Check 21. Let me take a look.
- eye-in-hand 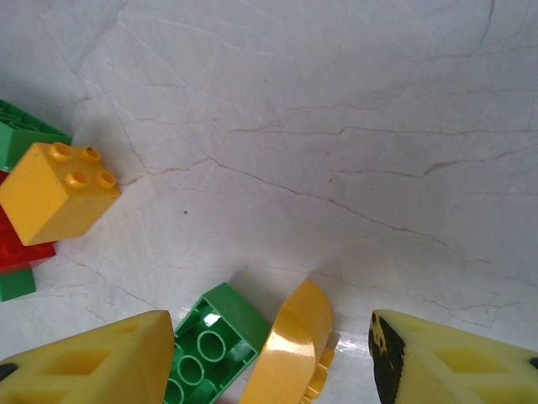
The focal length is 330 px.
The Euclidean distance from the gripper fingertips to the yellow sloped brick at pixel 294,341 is 0.028 m.
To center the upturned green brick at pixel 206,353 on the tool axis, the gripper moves 0.026 m to the left and 0.043 m down.
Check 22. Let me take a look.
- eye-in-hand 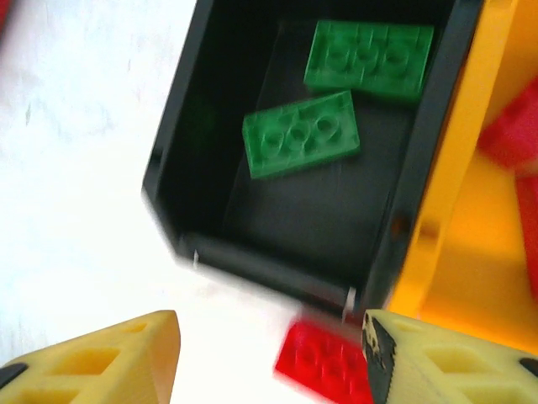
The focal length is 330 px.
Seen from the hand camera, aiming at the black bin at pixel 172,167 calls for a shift up.
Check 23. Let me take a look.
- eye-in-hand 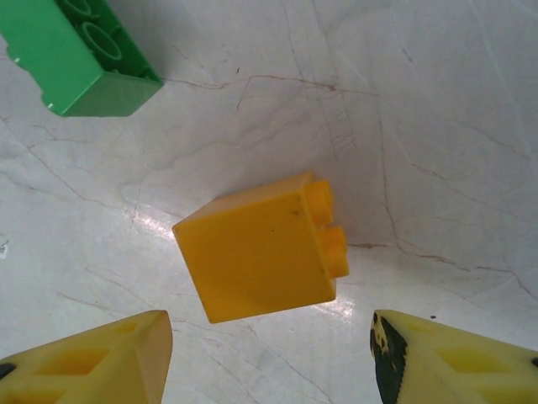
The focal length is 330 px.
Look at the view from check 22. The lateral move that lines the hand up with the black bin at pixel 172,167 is 0.048 m to the left.
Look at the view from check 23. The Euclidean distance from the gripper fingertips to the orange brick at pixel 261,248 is 0.024 m.
